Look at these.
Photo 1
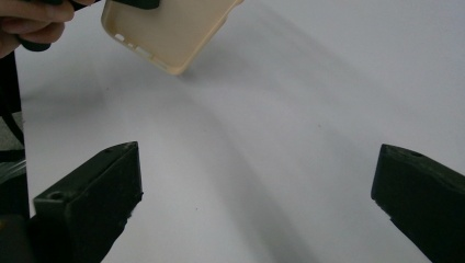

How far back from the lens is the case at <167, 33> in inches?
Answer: 8.0 inches
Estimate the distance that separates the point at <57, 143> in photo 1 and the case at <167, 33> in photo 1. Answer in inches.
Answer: 7.2 inches
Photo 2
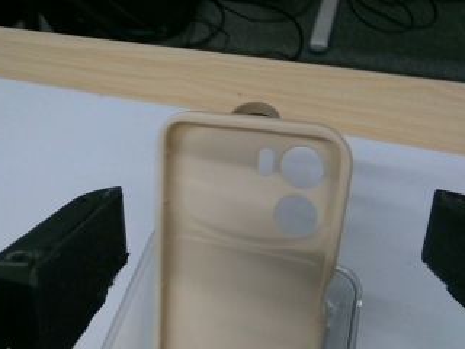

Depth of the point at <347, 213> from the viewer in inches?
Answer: 8.6 inches
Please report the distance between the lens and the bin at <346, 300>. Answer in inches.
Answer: 7.6 inches
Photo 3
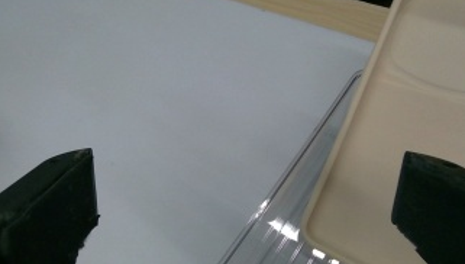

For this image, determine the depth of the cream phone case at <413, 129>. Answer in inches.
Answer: 7.2 inches
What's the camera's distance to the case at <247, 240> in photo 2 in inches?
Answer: 5.7 inches
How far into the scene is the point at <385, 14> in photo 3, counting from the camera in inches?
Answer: 13.3 inches
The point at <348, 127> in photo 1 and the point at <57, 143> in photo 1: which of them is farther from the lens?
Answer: the point at <57, 143> in photo 1
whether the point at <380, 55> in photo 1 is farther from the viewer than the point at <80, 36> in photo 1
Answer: no
